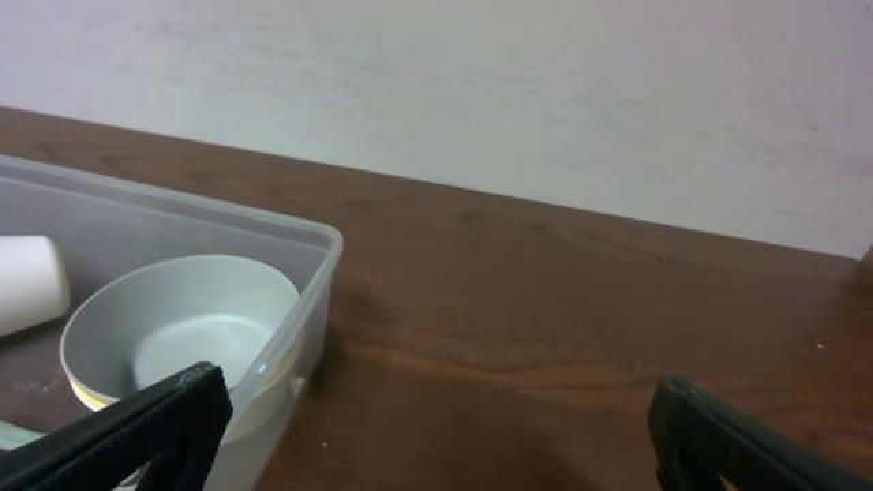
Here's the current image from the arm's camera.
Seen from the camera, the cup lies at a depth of 27.5 cm.
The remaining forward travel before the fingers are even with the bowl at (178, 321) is 16.8 cm.
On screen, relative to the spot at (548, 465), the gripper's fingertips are higher.
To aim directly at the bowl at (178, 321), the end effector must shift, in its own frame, down.
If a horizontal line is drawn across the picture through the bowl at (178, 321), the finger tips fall below it.
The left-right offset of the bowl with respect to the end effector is 16.8 cm left.
